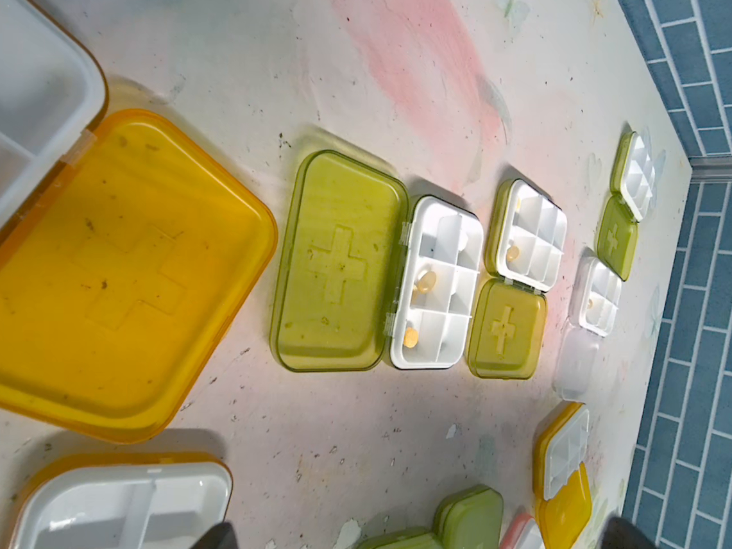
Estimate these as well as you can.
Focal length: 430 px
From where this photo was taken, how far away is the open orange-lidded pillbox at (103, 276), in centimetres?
~16 cm

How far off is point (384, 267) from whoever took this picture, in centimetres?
~24 cm

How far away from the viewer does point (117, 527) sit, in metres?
~0.18 m

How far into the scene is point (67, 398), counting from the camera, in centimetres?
~16 cm

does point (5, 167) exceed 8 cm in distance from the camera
yes

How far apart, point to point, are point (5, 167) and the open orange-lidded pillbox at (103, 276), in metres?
~0.04 m

